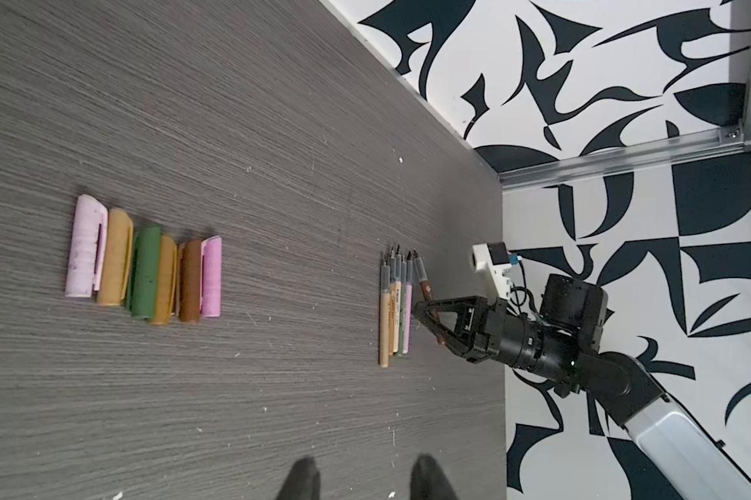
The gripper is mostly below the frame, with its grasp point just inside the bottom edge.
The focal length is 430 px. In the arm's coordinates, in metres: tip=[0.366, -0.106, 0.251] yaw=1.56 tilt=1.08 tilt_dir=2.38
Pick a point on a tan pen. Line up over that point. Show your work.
Tan pen: pixel (383, 333)
Going straight down, the gripper lands at: (8, 406)
Error right in the picture ≈ 0.348 m
Error up in the picture ≈ 0.043 m
Picture right, in the arm's axes = (cos(yaw), sin(yaw)) = (cos(1.56), sin(1.56)) = (0.011, 1.000)
Picture up, in the arm's axes = (-sin(yaw), cos(yaw)) = (-1.000, 0.011)
Move = error right · picture right + error up · picture up = 0.348 · (0.011, 1.000) + 0.043 · (-1.000, 0.011) = (-0.039, 0.348) m
Target = tip + move = (0.366, -0.106) + (-0.039, 0.348) = (0.327, 0.242) m
Length of the move = √((-0.039)² + 0.348²) = 0.350 m
Lined up to begin with (within 0.02 m)? 0.350 ≥ 0.02, so no
